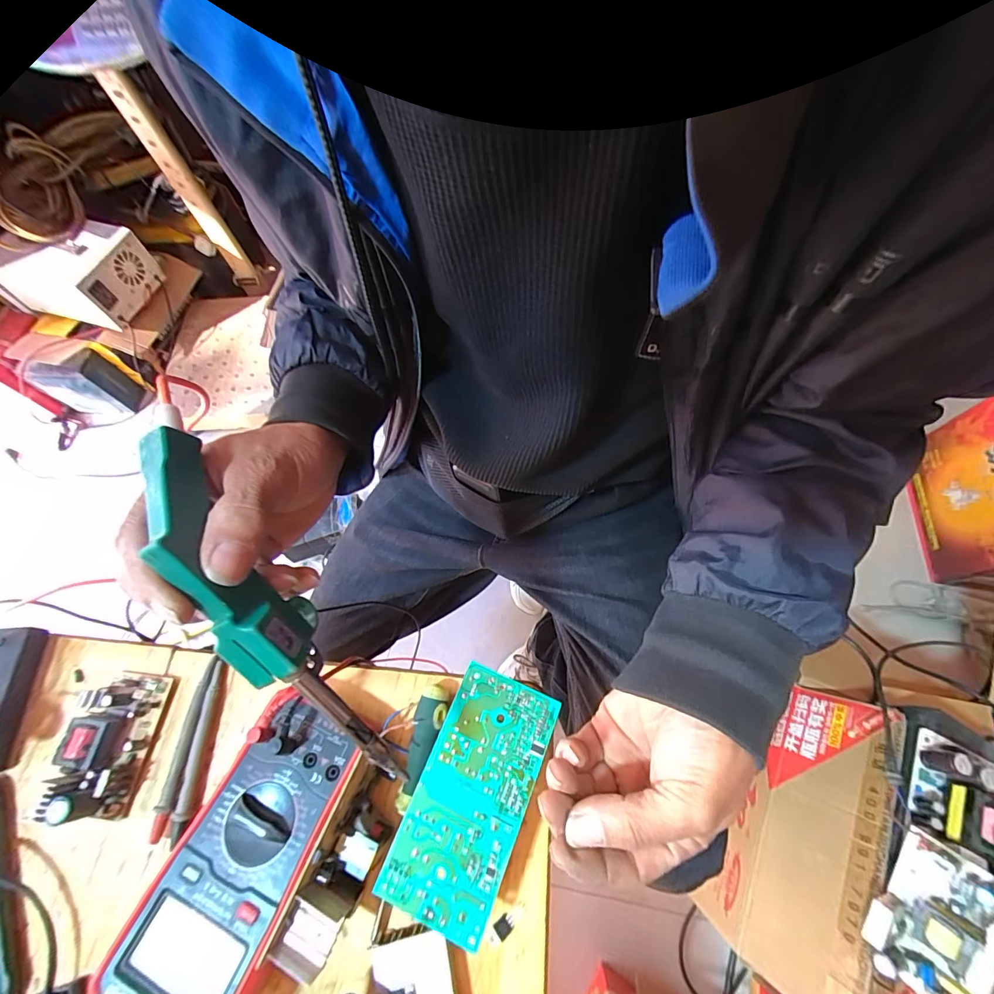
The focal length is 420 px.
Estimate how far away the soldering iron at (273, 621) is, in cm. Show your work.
Edge pixels: (153, 429), (392, 776)
Physical size across the view ≈ 20.9 cm
Size in pixels = √((392 - 153)² + (776 - 429)²) = 421 px
Depth = focal length · physical size / size in pixels = 420 · 20.9 / 421 = 20.9 cm
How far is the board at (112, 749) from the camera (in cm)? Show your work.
Edge pixels: (131, 672), (76, 821)
Physical size across the view ≈ 12.3 cm
Size in pixels = √((131 - 76)² + (821 - 672)²) = 159 px
Depth = focal length · physical size / size in pixels = 420 · 12.3 / 159 = 32.5 cm
